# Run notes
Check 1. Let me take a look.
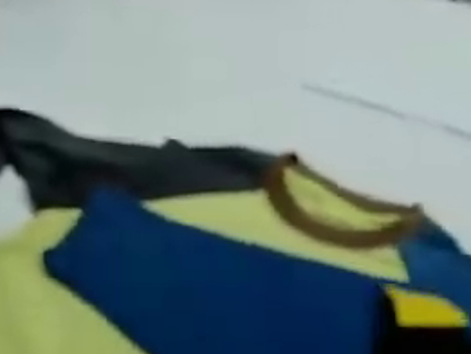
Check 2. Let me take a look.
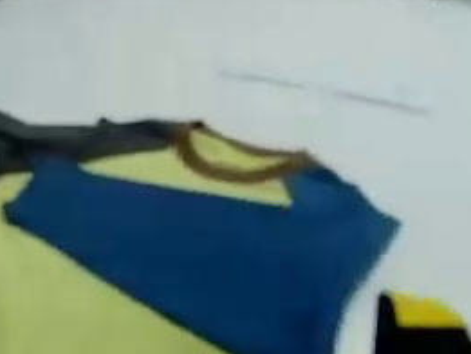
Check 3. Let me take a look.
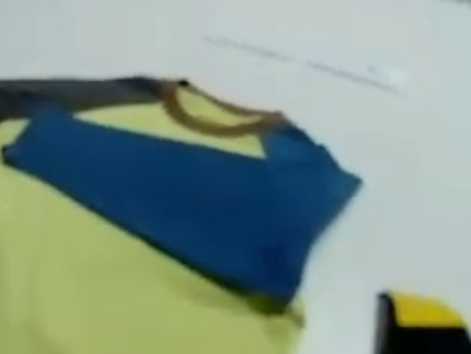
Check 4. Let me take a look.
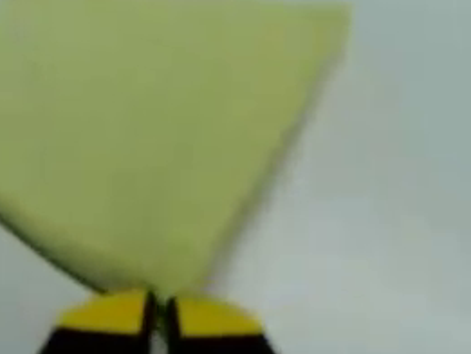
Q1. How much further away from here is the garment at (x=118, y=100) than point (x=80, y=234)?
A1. 43 mm

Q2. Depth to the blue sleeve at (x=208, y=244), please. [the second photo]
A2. 282 mm

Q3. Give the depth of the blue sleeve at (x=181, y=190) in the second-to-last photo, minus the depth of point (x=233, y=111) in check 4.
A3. 140 mm

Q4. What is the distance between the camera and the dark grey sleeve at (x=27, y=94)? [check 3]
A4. 395 mm

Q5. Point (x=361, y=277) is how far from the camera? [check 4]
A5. 132 mm

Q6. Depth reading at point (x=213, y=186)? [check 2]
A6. 330 mm

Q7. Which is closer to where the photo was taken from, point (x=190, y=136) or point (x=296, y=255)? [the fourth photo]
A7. Point (x=296, y=255)

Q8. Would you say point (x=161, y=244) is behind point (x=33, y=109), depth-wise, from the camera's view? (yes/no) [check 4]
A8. No

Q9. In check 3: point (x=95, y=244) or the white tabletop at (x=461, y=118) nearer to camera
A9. Point (x=95, y=244)

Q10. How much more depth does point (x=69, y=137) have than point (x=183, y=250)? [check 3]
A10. 73 mm

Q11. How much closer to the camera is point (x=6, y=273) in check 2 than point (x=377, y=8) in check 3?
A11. 370 mm

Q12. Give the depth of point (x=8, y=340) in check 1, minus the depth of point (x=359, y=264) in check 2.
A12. -55 mm

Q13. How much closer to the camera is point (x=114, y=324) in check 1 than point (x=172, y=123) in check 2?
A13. 185 mm

